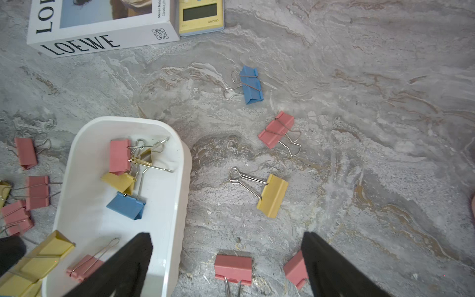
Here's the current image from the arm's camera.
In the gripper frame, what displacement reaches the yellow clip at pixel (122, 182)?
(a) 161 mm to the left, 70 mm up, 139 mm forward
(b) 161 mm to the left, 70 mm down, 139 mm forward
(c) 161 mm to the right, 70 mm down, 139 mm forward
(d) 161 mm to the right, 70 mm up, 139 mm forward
(b)

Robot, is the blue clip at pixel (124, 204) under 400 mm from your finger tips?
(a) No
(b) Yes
(b)

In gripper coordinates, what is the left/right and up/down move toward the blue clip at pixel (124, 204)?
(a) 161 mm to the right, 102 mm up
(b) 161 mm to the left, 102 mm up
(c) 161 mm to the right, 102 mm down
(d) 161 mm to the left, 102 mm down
(d)

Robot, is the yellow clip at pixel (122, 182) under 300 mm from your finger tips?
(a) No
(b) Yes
(b)

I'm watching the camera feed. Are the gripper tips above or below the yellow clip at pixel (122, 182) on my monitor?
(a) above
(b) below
(b)

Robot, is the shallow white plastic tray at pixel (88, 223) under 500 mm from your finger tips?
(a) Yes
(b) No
(a)

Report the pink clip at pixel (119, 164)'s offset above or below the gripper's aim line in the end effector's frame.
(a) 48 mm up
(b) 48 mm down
(b)

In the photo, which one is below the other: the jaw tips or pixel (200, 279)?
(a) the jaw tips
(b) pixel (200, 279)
(b)

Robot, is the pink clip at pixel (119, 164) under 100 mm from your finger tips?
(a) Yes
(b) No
(b)

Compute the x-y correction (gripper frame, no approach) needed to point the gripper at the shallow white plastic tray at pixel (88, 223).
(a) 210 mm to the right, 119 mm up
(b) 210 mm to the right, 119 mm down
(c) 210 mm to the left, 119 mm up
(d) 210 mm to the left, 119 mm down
(d)

